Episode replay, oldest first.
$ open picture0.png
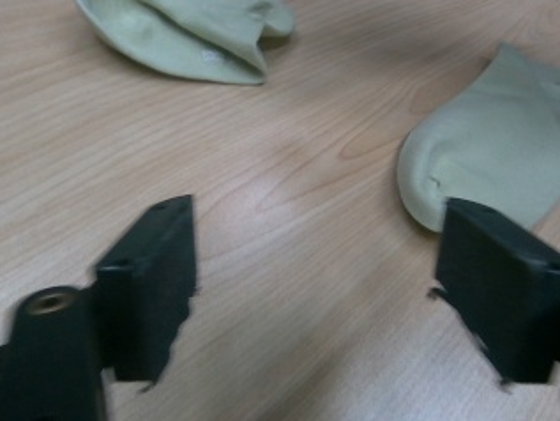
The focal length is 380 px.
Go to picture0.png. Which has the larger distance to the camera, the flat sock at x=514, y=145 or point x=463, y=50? point x=463, y=50
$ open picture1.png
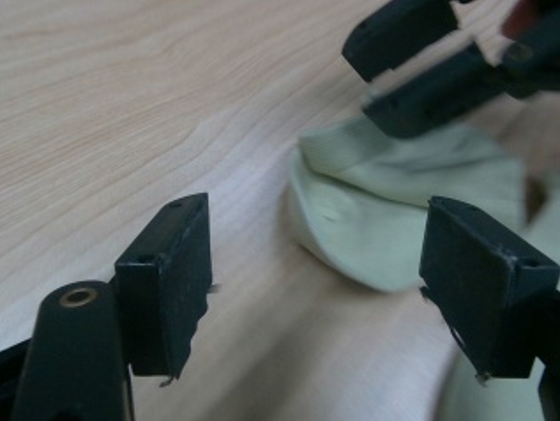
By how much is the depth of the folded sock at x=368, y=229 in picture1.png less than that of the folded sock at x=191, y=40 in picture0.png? 4.3cm
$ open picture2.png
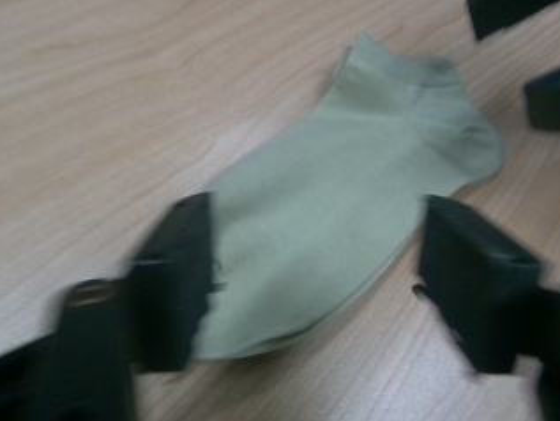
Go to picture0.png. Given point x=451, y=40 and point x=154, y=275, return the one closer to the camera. point x=154, y=275
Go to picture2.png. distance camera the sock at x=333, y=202 approx. 17.1cm
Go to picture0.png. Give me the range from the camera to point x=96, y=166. approx. 15.0cm
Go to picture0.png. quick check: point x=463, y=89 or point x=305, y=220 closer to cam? point x=305, y=220
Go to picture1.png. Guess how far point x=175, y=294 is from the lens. approx. 7.6cm
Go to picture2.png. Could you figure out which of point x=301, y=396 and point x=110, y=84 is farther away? point x=110, y=84
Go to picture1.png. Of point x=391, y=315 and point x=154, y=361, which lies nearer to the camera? point x=154, y=361
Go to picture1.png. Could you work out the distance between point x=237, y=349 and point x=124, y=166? approx. 8.5cm
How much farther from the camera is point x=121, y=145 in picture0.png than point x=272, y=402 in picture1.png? 3.8cm
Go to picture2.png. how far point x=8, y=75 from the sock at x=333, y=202 approx. 16.2cm
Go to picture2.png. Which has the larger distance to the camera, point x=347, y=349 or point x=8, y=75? point x=8, y=75
